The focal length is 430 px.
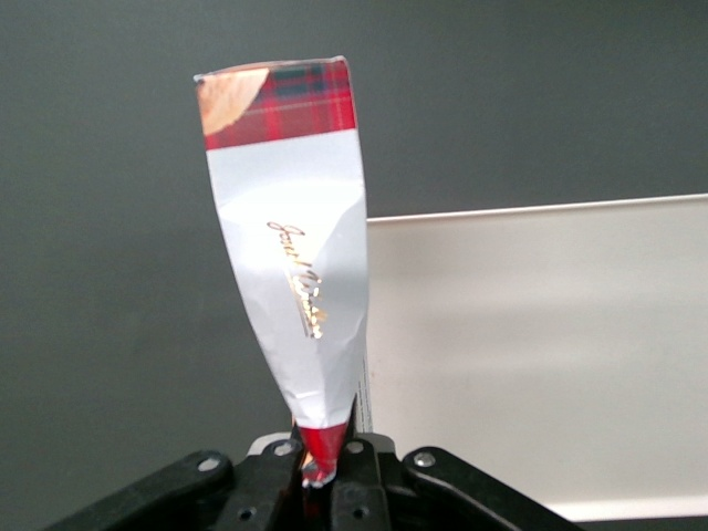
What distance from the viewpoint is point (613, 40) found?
32.4 cm

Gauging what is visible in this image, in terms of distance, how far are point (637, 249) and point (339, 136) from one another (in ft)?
1.045

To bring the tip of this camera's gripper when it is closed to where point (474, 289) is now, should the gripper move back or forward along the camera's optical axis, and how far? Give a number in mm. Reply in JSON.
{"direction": "forward", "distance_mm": 174}

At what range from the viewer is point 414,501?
4.14 inches

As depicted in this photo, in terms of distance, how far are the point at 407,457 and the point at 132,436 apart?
0.324 metres

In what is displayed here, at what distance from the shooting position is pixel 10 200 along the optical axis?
1.100ft

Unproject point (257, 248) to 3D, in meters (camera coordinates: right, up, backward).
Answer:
(-0.025, 0.006, -0.107)

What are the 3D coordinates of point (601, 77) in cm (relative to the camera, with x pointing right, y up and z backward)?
(18.7, 14.8, -32.6)

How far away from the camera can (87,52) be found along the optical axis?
0.325 m

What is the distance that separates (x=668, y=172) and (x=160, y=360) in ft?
1.403

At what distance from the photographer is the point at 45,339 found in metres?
0.346

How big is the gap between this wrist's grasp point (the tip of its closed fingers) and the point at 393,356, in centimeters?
18.7

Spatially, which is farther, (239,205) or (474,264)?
(474,264)

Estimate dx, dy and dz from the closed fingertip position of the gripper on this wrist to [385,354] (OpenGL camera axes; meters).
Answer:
(0.035, -0.015, -0.182)

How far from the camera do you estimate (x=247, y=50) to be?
1.064 ft

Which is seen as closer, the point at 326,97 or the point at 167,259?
the point at 326,97

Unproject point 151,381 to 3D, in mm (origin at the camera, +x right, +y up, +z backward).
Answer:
(-167, -89, -347)

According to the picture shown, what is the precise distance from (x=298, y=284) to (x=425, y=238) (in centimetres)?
24.1

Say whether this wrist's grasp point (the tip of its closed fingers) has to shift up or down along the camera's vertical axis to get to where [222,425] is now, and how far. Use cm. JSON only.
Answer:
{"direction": "down", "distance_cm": 7.3}

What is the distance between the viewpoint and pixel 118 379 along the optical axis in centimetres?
34.7

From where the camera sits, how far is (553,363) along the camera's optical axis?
34.4 centimetres

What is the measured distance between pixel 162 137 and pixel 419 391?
28.4cm

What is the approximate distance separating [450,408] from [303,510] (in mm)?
258

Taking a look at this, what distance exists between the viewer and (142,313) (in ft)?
1.124
